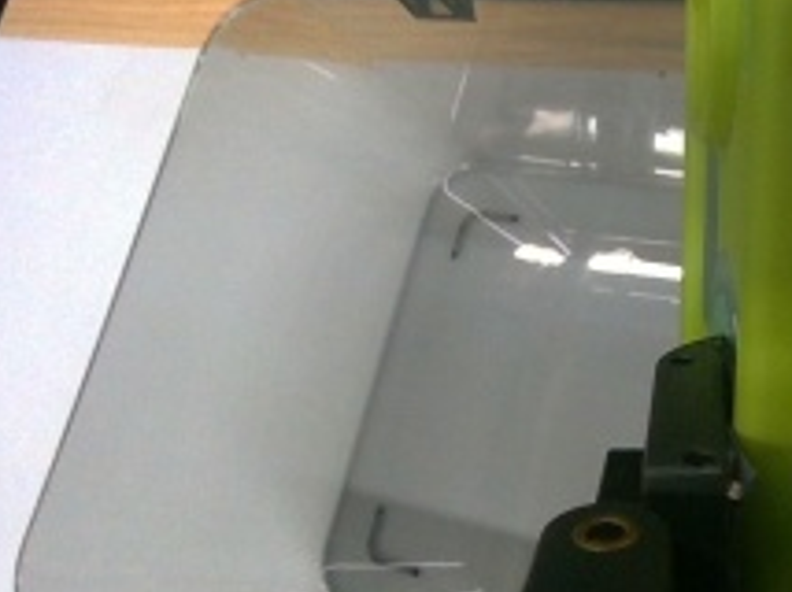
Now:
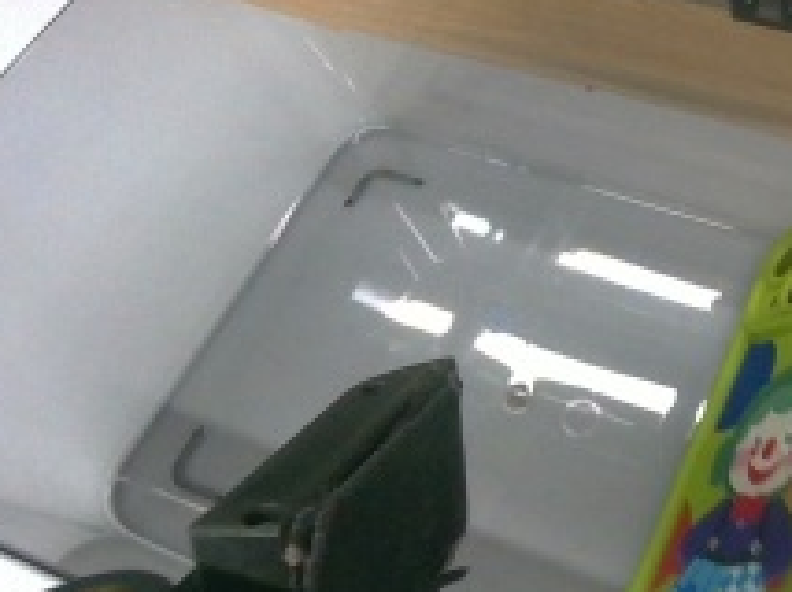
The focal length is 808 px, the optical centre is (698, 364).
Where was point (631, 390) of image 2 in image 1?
hidden
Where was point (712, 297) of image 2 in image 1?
out of view
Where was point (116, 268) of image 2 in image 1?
[272, 389]
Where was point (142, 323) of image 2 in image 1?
[307, 426]
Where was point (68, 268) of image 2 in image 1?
[233, 407]
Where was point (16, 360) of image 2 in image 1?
[217, 500]
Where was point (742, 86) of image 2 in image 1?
out of view
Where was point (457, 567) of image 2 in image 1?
out of view
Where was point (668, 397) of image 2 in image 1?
out of view
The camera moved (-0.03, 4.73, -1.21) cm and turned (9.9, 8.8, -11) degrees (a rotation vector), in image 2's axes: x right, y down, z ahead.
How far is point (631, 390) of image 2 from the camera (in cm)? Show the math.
Match in image 1: hidden, so can't triangulate
Estimated depth ~ 25.3 cm
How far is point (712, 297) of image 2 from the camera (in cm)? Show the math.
Match in image 1: out of view, so can't triangulate
Estimated depth ~ 26.5 cm
